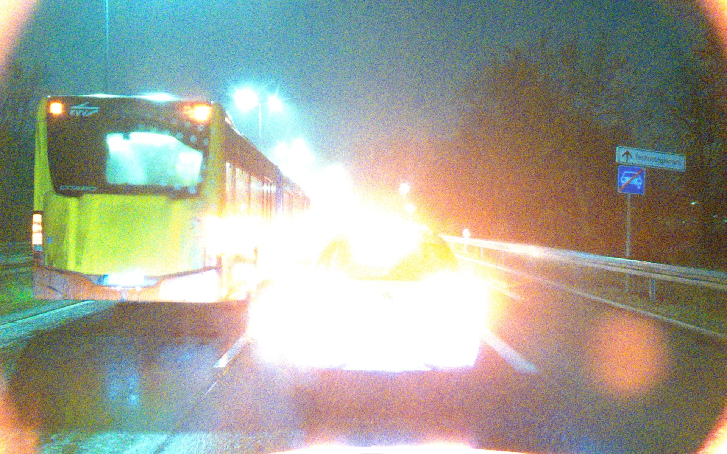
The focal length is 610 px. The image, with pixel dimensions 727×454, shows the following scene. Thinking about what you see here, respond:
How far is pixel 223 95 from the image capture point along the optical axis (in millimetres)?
8175

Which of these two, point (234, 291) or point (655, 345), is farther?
point (234, 291)

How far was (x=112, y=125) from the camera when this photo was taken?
801 centimetres

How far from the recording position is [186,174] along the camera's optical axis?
8053mm

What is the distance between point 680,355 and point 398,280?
14.1ft

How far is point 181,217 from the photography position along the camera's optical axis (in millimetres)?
8041

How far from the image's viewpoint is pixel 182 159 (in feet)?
26.5

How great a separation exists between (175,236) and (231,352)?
1.79 m

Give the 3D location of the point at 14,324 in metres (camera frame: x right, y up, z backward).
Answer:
(-5.21, -1.41, -8.99)

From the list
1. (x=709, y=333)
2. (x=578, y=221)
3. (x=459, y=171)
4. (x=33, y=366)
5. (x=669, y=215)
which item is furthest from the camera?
(x=459, y=171)

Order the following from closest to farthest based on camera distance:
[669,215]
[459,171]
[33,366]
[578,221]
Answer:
[33,366]
[578,221]
[669,215]
[459,171]

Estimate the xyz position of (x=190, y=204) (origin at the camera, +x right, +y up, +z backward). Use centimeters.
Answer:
(-235, 23, -804)

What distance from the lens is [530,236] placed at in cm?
3092

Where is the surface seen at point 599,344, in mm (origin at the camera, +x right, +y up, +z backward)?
(2998, -1501, -7972)

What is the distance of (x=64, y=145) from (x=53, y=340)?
2.39m

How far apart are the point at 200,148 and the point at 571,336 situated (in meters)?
5.64

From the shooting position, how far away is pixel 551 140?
2496 centimetres

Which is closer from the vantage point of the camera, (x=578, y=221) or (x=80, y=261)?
(x=80, y=261)

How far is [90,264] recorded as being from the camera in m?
7.98

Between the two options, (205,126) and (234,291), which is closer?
(205,126)

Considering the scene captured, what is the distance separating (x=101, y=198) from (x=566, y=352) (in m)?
6.17

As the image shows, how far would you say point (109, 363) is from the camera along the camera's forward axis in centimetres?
655

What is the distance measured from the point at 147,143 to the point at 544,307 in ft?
24.6
